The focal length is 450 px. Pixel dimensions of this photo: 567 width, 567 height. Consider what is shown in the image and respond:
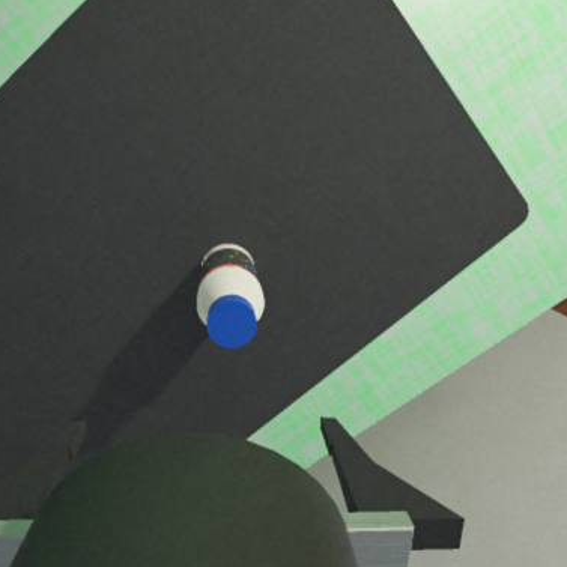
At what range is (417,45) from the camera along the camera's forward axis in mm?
350

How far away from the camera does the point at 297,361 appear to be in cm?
41.6

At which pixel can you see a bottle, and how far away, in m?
(229,295), 0.271 m

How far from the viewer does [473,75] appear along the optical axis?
1.191ft

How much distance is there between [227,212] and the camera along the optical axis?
1.202 feet

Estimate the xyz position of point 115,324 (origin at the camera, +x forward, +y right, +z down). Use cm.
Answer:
(38.1, -14.8, 3.6)

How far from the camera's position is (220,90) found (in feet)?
1.109

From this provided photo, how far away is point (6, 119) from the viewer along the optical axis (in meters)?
0.321

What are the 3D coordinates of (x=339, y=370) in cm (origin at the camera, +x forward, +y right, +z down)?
(42.5, 5.0, 8.1)

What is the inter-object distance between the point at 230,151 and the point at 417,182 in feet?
0.515

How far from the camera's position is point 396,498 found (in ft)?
0.442

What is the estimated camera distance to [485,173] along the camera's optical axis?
1.273 feet
